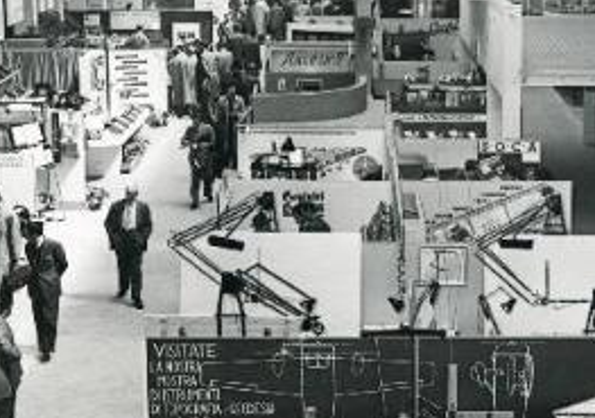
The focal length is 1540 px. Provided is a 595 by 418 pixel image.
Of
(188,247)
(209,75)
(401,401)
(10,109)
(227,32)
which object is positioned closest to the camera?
(401,401)

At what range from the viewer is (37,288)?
16.1 m

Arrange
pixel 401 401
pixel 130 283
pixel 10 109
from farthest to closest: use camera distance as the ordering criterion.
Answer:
pixel 10 109, pixel 130 283, pixel 401 401

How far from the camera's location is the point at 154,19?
113ft

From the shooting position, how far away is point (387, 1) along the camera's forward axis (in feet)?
141

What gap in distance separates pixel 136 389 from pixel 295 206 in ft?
8.18

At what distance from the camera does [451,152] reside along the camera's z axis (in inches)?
768

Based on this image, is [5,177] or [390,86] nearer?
[5,177]

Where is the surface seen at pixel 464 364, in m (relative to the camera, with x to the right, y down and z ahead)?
(1.25, 1.17, 11.51)

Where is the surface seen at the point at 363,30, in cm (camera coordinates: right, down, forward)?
(114, -310, 2671)

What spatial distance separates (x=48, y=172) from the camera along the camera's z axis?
77.4 feet

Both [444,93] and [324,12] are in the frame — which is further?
[324,12]

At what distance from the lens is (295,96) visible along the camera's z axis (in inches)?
887

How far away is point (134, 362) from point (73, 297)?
2.94m

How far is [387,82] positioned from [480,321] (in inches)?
487

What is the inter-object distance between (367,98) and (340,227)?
8021mm

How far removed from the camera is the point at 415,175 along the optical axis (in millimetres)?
19300

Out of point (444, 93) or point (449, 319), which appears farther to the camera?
point (444, 93)

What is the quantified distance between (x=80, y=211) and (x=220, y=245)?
9476mm

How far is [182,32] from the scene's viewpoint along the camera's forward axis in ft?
115

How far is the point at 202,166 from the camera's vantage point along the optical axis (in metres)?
23.5

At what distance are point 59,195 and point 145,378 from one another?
1234 centimetres

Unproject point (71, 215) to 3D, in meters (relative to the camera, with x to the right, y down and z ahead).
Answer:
(-3.35, 0.10, 23.34)
